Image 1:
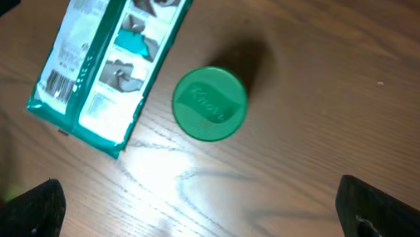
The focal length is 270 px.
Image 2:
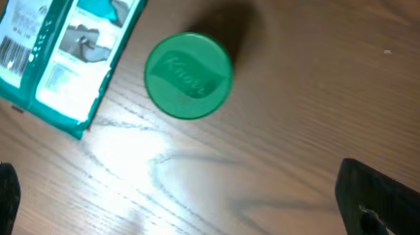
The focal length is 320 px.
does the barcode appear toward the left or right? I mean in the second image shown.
left
